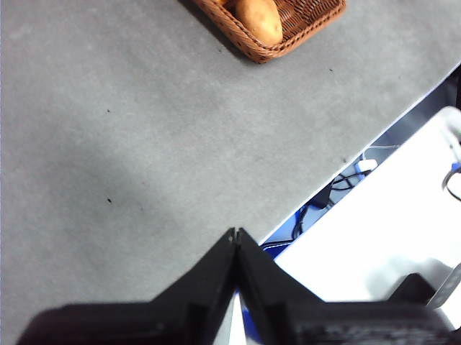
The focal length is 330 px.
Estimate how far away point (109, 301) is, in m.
0.343
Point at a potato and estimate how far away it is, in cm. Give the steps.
Pixel: (258, 14)
Opposite edges: (242, 23), (281, 23)
Size in the image = 281 - 242 = 39 px
Actual size ≈ 5.8 cm
Depth = focal length × actual size / size in the image = 330 × 5.8 / 39 = 49.1 cm
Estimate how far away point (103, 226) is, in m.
0.367
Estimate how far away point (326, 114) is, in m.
0.489
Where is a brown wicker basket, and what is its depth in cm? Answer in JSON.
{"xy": [303, 17], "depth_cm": 53.4}
